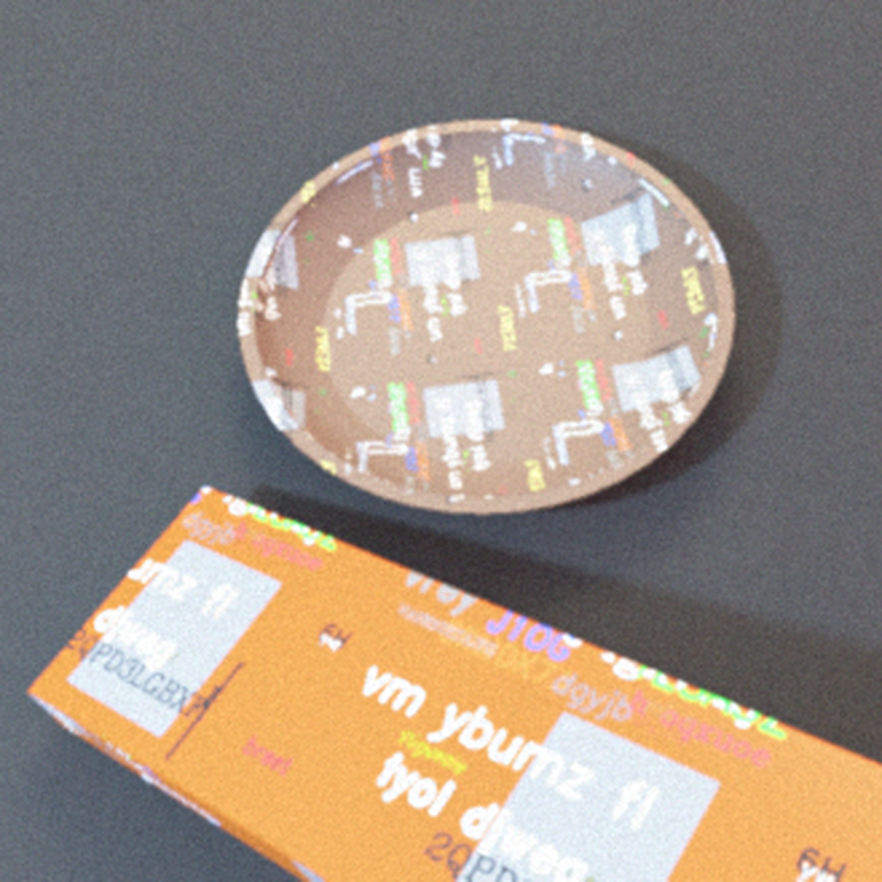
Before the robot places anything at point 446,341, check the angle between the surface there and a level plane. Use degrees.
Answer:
0°
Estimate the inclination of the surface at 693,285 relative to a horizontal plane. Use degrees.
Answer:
38°
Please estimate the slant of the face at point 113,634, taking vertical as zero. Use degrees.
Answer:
70°
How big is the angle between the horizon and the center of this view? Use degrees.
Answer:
58°
